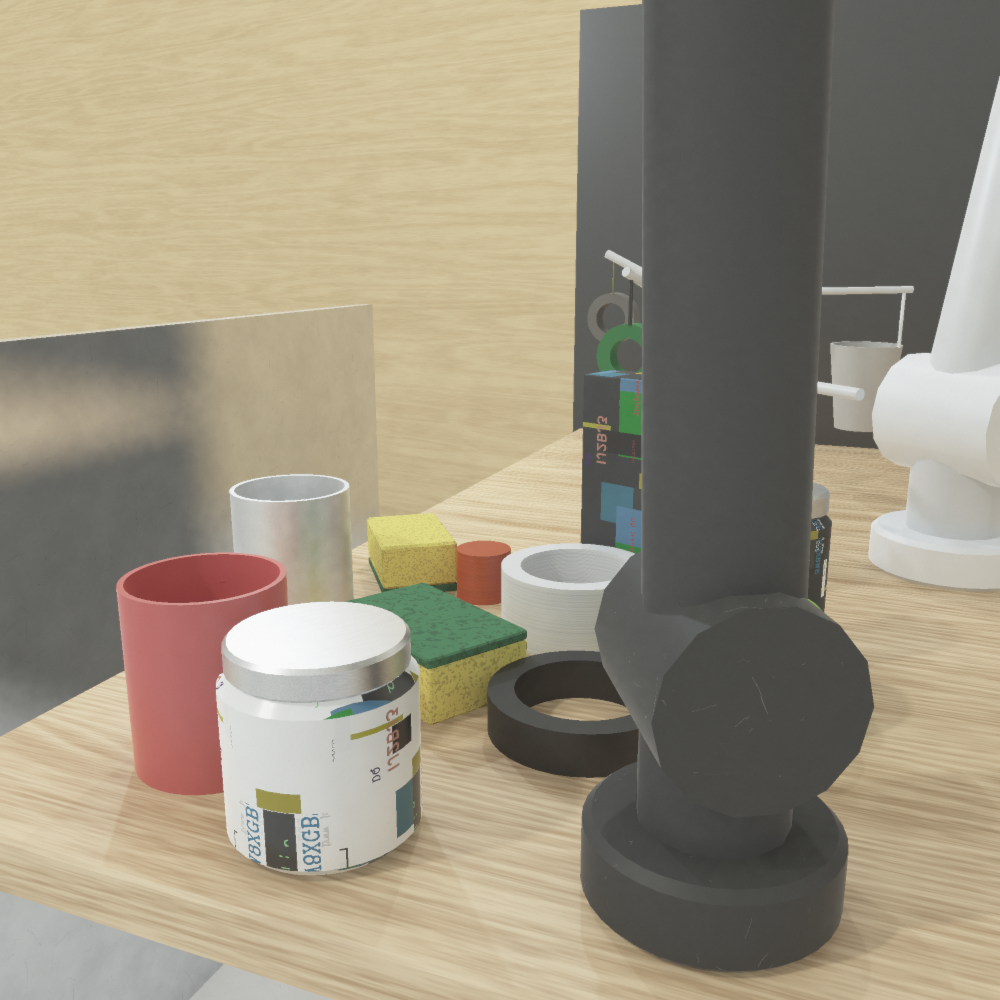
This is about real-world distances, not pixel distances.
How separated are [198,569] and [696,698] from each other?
0.302 meters

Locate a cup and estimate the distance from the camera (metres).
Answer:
(860, 374), 1.007 metres

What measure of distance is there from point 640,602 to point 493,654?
0.199 m

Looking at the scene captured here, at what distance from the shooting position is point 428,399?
3386 mm

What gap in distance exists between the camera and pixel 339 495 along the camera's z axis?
26.74 inches

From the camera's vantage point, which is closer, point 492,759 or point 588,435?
point 492,759

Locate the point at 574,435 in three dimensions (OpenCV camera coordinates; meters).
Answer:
(0.106, -0.092, 1.402)

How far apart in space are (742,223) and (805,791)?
0.199 metres

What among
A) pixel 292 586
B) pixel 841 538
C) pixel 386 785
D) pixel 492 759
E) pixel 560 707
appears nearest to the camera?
pixel 386 785

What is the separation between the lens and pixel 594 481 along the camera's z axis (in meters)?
0.720

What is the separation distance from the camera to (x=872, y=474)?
1157 mm

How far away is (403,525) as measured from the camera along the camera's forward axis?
2.618 ft

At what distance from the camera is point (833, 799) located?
47.3 centimetres

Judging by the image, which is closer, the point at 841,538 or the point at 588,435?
the point at 588,435

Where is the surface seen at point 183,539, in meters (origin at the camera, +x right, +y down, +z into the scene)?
(-0.387, 0.048, 1.198)

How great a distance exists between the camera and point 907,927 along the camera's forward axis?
0.384 m

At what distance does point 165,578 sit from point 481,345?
9.053ft

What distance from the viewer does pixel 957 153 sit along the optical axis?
1.193 m

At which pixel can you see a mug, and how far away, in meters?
(298, 532), 0.663 meters
